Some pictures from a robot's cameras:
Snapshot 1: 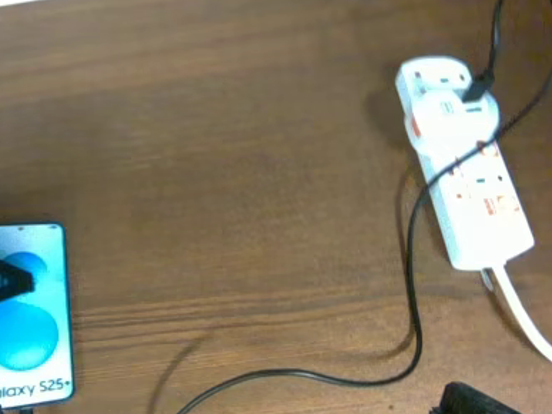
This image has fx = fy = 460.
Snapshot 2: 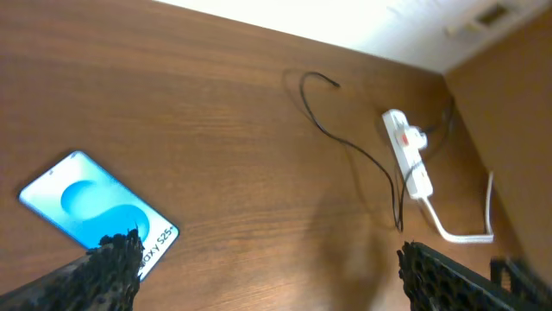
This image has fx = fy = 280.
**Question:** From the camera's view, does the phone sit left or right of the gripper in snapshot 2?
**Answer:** left

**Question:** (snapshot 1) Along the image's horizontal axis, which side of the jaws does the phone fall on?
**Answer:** left

